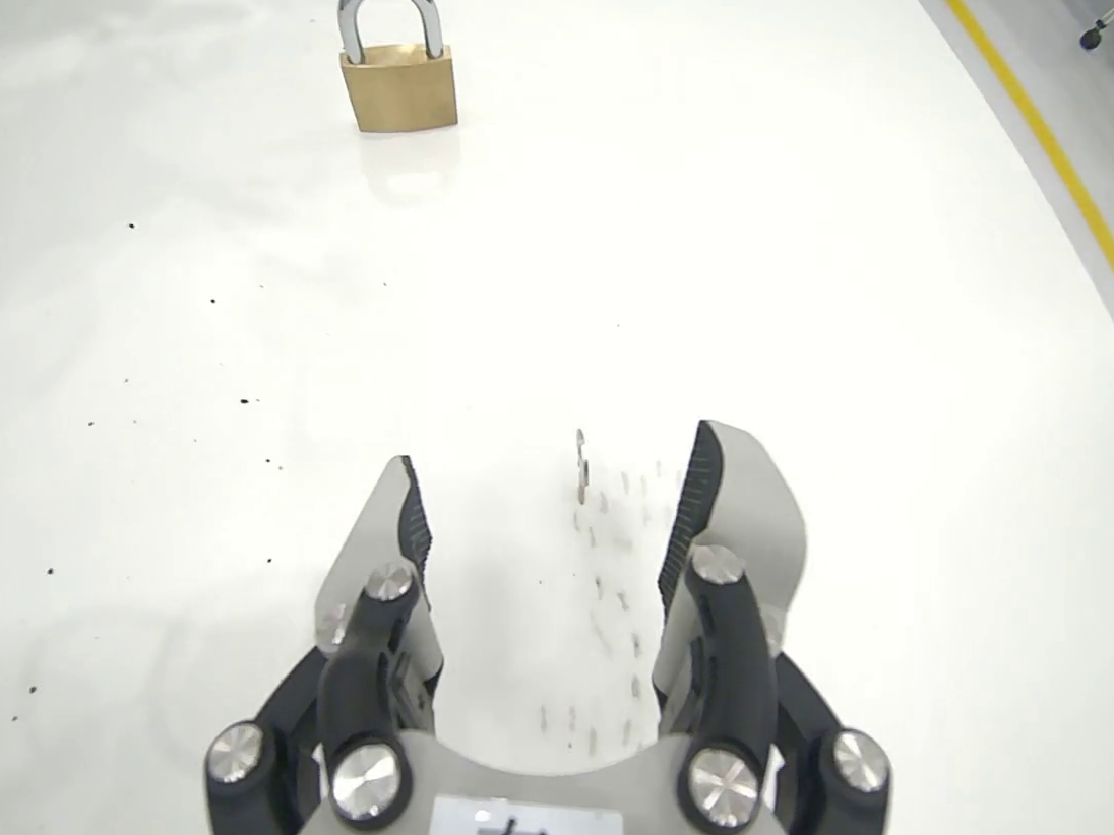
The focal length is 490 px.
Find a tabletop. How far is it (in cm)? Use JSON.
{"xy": [787, 197], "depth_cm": 22.6}
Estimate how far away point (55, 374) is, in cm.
18.1
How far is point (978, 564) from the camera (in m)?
0.191
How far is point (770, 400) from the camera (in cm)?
19.9
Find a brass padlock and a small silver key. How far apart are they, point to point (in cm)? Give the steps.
Brass padlock: at (397, 84), depth ≈ 19.6 cm
Small silver key: at (583, 464), depth ≈ 18.5 cm
Difference across the image ≈ 17.5 cm
Depth difference = 19.6 - 18.5 = 1.1 cm
Distance = √(difference across the image² + depth difference²) = √(17.5² + 1.1²) = 17.5 cm
